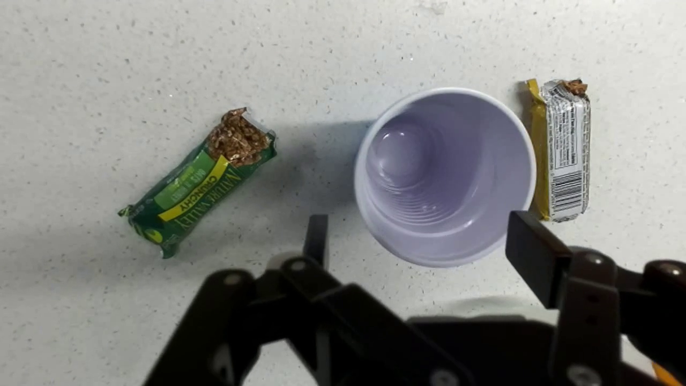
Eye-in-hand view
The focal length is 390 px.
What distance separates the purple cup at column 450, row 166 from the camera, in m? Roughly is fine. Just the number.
0.29

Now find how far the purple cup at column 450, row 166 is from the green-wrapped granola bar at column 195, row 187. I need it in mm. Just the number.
184

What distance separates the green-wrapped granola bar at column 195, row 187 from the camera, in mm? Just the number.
280

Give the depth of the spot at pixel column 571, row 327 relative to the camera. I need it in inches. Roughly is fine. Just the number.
3

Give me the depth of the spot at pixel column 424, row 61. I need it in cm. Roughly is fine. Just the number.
30

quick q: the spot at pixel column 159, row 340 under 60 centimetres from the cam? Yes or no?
yes

